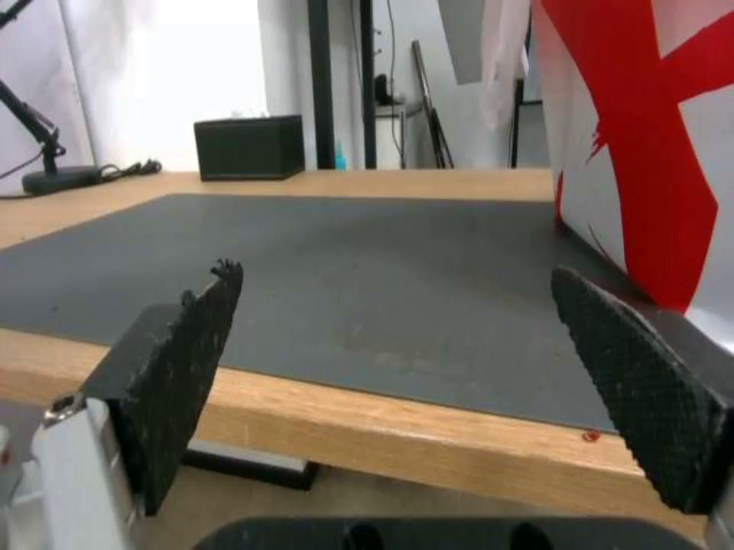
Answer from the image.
Say the depth of the spot at (544, 471).
Approx. 19.9 cm.
How far apart, point to point, are the spot at (544, 471) and the spot at (578, 447)?
Approx. 2.0 cm.
The spot at (430, 398) and the spot at (668, 284): how much farther off is the second one?
Approx. 3.6 cm.
